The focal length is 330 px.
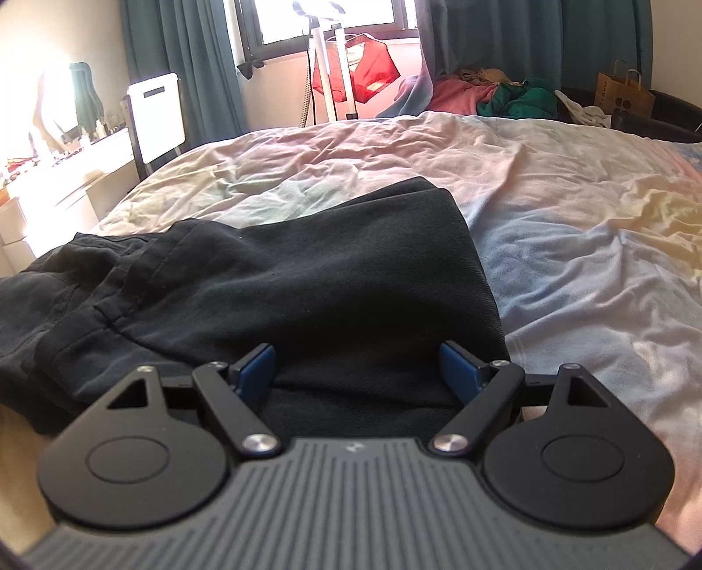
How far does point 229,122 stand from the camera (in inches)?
63.49

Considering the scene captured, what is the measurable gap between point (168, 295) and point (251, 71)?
178.4 centimetres

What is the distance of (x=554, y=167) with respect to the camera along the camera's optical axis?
42.6 cm

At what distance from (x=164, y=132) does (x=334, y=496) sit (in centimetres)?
157.5

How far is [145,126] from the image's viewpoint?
104.8 cm

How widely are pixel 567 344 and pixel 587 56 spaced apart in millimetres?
1865

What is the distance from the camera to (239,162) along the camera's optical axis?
0.539 metres

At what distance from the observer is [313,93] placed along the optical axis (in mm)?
1249

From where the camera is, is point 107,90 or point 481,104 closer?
point 481,104

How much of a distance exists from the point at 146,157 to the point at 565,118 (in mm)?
1720

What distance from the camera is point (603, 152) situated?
0.464 meters

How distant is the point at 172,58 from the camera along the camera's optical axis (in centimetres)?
139.7

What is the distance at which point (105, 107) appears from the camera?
130.7cm

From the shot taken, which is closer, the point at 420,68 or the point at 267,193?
the point at 267,193

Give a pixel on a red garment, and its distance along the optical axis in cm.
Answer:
(368, 65), 116.5 cm

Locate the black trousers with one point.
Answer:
(306, 280)

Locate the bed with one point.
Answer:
(570, 210)

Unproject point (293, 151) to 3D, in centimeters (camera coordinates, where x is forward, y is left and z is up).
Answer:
(54.3, 11.3, 21.3)

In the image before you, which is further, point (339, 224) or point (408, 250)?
point (339, 224)

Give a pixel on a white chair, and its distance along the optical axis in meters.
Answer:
(158,114), 1.106 meters

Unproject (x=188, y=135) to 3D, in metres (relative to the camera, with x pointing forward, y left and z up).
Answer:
(1.357, 0.832, 0.677)
